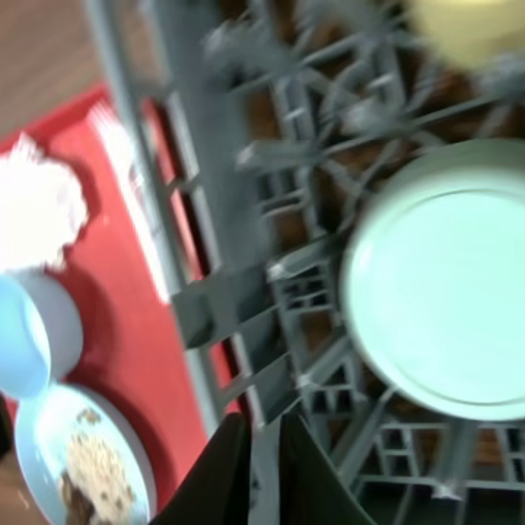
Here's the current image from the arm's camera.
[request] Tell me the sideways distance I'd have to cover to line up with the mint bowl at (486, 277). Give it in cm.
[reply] 8.0 cm to the right
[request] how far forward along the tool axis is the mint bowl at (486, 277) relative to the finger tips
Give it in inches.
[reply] 3.1 in
